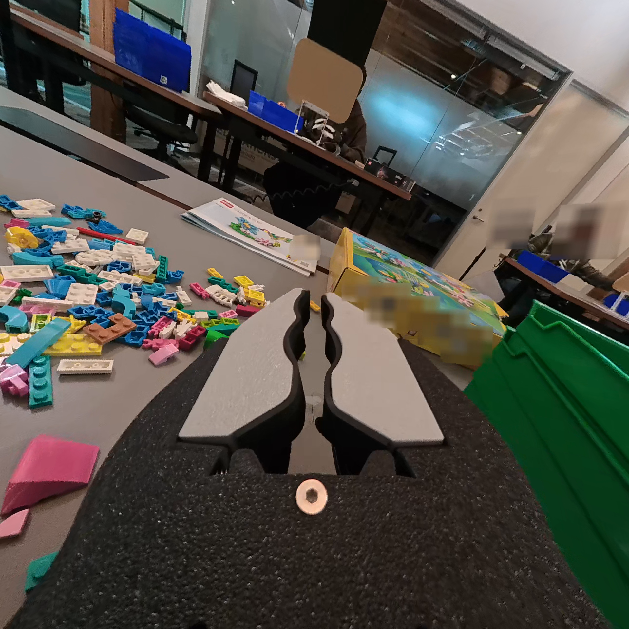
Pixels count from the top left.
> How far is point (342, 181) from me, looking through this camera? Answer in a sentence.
The z-distance from the camera to point (342, 181) is 149.6 cm.
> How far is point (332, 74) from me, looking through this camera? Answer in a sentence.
The z-distance from the camera to point (332, 74) is 125.8 cm.
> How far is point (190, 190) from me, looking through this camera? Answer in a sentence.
The z-distance from the camera to point (190, 190) is 46.8 cm.
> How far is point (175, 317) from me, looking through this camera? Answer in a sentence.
The z-distance from the camera to point (175, 317) is 20.5 cm.
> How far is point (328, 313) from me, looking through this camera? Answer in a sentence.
The z-distance from the camera to point (328, 313) is 11.1 cm.
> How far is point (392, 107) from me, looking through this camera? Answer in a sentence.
The z-distance from the camera to point (392, 107) is 307.3 cm.
